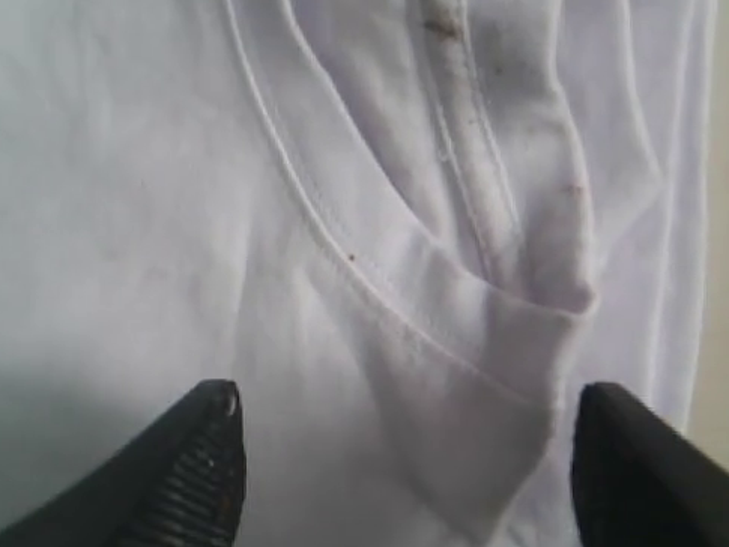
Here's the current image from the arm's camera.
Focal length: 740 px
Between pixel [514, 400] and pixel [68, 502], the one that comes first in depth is pixel [68, 502].
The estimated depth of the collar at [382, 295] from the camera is 160 mm.
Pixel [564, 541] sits 154 mm from the camera.
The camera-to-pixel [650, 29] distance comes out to 145 mm.
